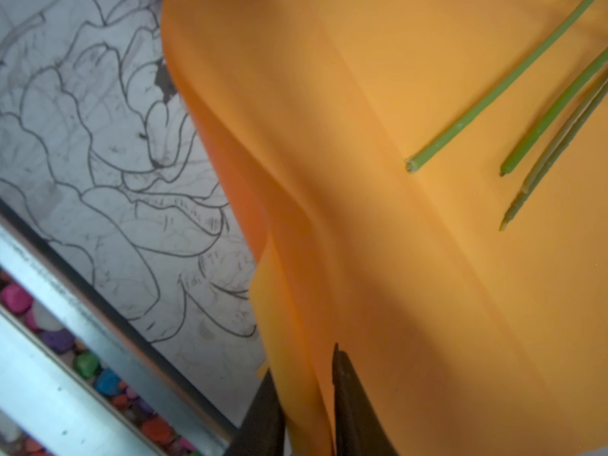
Between the table cover @ (91, 176) and the surface at (349, 59), what's the distance? Use meters. Roughly is fine.
Answer: 0.12 m
How much distance separates the camera from the table cover @ (91, 176)? Use meters. Roughly is fine.
Answer: 0.10 m
Please verify whether the lens is less than 0.07 m from the surface at (26, 369). Write 1 for yes and 0 for no.
Answer: 0
Can you tell me which is farther away, the surface at (36, 68) or the surface at (528, 197)?
Answer: the surface at (528, 197)
